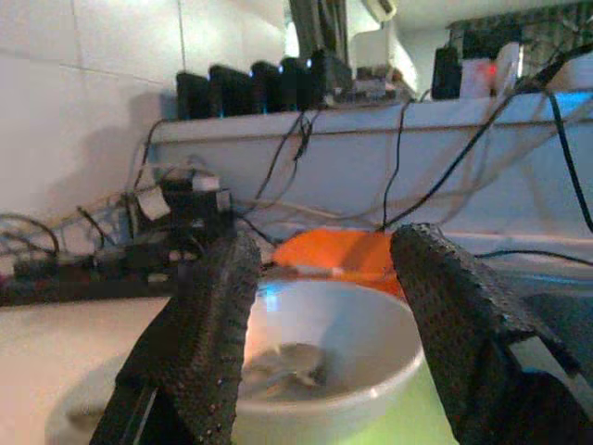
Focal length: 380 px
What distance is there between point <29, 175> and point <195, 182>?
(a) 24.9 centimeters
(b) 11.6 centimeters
a
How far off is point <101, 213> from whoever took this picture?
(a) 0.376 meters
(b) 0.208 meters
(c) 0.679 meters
c
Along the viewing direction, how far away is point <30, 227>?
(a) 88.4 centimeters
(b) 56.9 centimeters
b
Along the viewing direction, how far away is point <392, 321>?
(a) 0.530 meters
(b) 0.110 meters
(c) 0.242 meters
c
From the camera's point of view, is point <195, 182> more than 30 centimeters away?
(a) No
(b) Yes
b
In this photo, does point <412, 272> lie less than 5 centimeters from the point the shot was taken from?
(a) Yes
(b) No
b
